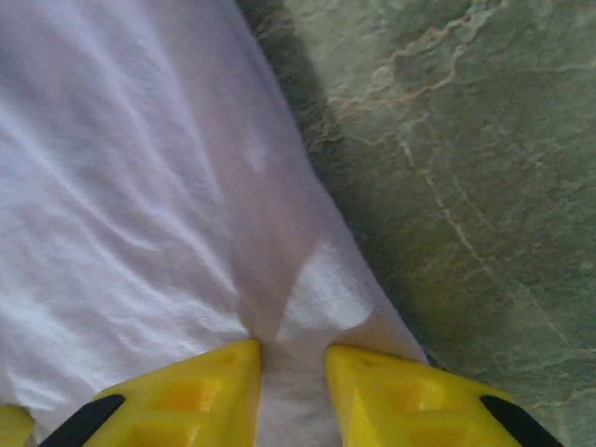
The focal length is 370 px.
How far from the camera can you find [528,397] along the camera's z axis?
76 millimetres

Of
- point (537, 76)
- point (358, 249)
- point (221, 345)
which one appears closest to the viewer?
point (537, 76)

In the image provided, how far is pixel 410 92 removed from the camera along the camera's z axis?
0.187 ft

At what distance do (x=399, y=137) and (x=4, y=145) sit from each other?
95mm

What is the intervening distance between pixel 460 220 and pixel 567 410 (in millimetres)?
49

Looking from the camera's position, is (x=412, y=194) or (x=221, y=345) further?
(x=221, y=345)

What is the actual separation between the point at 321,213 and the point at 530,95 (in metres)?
0.038

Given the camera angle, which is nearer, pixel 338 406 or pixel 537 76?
pixel 537 76

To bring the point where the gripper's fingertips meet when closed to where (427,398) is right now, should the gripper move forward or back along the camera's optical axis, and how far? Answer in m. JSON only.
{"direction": "back", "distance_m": 0.023}

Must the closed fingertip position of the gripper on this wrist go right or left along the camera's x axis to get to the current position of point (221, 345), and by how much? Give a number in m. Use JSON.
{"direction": "left", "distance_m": 0.022}

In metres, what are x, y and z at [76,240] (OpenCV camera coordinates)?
(-0.060, 0.005, 0.097)

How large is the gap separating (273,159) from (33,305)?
0.327 ft

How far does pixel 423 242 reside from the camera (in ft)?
0.224

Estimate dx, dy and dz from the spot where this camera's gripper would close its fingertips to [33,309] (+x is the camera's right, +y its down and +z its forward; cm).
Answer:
(-8.6, -0.7, 2.2)

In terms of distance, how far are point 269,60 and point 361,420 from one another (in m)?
0.065

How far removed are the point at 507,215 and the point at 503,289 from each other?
0.050 ft

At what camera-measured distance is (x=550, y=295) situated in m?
0.064

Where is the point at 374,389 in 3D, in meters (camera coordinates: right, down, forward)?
(0.013, 0.031, 0.066)

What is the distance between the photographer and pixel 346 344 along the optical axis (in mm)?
83

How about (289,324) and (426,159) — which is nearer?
(426,159)

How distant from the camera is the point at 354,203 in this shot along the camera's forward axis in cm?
7.0

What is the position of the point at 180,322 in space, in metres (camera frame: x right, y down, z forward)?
(-0.033, 0.027, 0.097)

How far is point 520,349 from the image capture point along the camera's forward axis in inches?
2.83

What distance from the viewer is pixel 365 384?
68 mm

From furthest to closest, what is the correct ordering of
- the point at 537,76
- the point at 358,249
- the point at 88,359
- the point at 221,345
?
the point at 88,359
the point at 221,345
the point at 358,249
the point at 537,76

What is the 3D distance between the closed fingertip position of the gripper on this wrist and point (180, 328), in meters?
0.034

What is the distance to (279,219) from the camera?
0.074 m
